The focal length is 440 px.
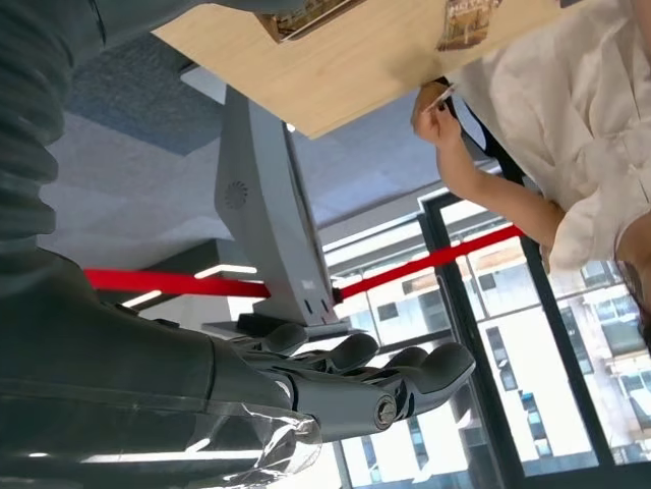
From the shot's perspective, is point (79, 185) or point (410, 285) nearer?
point (79, 185)

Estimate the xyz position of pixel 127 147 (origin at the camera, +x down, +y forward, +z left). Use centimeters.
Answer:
(-41.9, 194.0, 85.0)

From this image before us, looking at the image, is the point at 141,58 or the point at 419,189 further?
the point at 419,189

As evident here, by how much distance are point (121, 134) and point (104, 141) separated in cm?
8.2

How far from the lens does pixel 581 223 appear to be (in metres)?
0.738

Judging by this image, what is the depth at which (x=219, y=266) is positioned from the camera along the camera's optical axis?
337.8 cm

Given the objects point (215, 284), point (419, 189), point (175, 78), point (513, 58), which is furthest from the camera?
point (419, 189)

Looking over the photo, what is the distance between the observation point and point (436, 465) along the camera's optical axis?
3.700 metres

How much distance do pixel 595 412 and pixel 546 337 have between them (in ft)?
2.080

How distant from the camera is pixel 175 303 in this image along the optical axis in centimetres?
370.4

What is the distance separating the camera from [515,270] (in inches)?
145.92

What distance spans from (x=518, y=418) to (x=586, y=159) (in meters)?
3.245

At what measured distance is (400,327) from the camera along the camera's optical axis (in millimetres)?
4021

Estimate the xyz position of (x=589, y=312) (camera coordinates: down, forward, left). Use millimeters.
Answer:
(546, 3394, -2134)

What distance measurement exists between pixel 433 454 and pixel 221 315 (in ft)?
7.169

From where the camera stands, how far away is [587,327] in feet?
11.065

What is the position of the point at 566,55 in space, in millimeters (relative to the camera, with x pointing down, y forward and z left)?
(-336, 753, -428)

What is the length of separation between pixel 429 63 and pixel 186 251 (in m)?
3.181

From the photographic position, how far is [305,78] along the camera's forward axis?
0.543 m

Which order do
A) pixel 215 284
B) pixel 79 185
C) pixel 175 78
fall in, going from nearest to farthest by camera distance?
pixel 215 284, pixel 175 78, pixel 79 185

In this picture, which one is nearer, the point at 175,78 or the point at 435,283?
the point at 175,78

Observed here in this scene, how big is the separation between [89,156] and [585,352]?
359.5cm

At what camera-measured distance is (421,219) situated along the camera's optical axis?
375.8 cm
